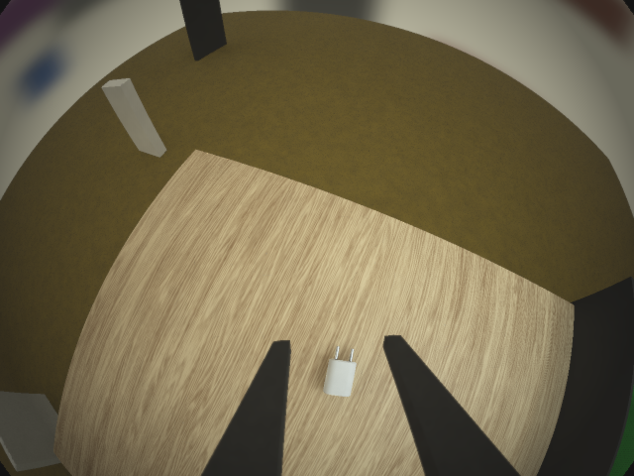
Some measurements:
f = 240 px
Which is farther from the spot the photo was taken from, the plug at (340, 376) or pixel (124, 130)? pixel (124, 130)
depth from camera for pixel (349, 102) 150 centimetres
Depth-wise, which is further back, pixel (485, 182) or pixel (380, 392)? pixel (485, 182)
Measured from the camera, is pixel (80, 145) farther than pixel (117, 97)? yes
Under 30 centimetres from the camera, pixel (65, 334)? no
